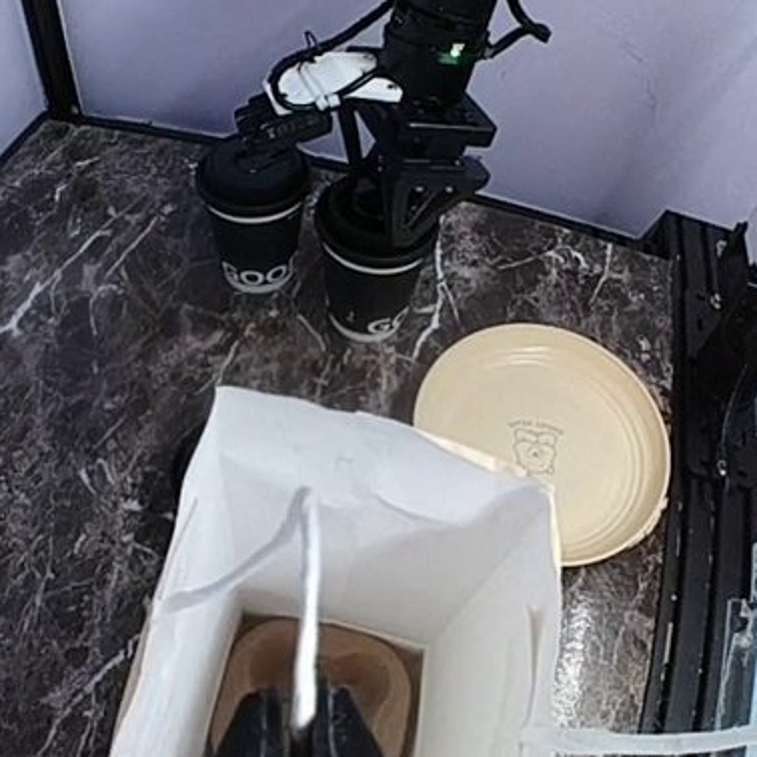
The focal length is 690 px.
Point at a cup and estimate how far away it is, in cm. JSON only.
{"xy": [251, 193], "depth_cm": 48.4}
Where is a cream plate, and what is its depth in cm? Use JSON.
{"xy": [535, 397], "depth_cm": 50.6}
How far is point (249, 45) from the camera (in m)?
0.679
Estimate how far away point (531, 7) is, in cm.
53.9
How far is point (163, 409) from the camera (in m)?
0.516
